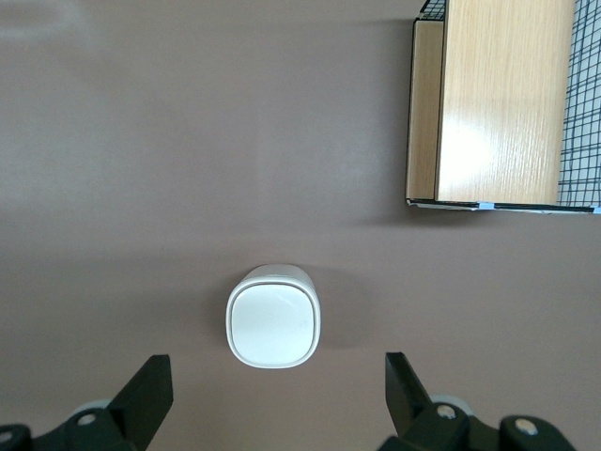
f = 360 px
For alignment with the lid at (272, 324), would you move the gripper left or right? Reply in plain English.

The lateral correction needed for the lid at (272, 324) is to the left.

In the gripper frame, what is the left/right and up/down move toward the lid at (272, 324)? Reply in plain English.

To line the gripper up with the lid at (272, 324) in its own frame, it should move 1.5 in left and 5.1 in down.

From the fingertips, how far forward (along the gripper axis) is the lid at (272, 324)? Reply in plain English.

Ignoring sideways offset, the lid at (272, 324) is ahead of the fingertips along the gripper's pointing direction by 13.4 in.

